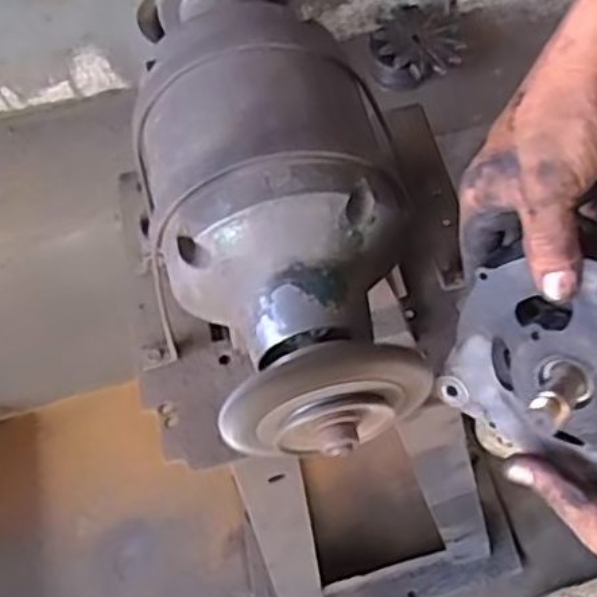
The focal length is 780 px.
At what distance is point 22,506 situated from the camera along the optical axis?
4.446 ft

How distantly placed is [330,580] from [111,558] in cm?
35.9

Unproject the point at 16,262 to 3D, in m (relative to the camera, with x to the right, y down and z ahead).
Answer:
(-0.378, -0.053, 1.117)

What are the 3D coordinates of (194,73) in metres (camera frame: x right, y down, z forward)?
(-0.067, -0.148, 0.517)

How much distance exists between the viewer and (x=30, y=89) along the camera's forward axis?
1.096 m

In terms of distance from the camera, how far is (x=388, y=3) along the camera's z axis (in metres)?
1.077

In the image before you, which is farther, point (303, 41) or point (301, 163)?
point (303, 41)

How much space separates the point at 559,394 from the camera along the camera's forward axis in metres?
0.401

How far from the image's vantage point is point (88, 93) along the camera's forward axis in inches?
44.04

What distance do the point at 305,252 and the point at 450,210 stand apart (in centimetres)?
27.0

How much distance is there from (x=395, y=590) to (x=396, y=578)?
1.8 centimetres

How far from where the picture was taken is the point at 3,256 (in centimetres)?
110.1

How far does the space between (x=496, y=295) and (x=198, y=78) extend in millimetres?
239

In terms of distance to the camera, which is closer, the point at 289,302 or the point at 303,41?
the point at 289,302

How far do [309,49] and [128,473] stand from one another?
3.406ft

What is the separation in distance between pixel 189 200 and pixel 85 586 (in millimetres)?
994

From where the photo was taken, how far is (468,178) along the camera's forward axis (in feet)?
1.394

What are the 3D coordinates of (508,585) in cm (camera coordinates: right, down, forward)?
(33.5, 45.2, 123.9)

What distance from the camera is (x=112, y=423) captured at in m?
1.480

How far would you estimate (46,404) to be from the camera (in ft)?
4.917
